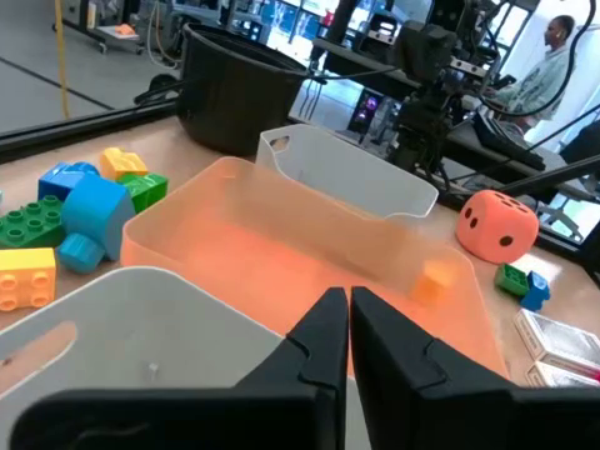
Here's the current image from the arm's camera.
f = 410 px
How far should you strafe to line up with the green brick @ (28, 229)? Use millimeters. Count right as positive.
-204

Camera view: the yellow brick @ (120, 163) left or right of the gripper?
left

What side-to-side motion aligns the claw with the blue brick @ (98, 210)? Use millimeters. Count right as positive.
-150

